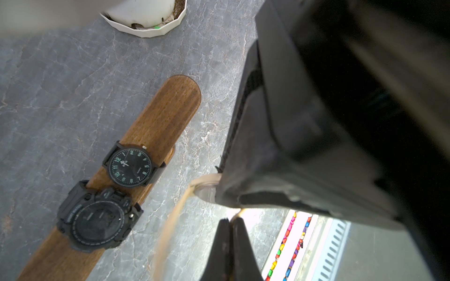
> Set the gripper width for the sport watch at (97, 216): how wide is it?
[A] 0.012 metres [B] 0.037 metres [C] 0.021 metres [D] 0.066 metres
D
> For this image, determine the depth of the sport watch at (97, 216).
[A] 0.081 metres [B] 0.146 metres
B
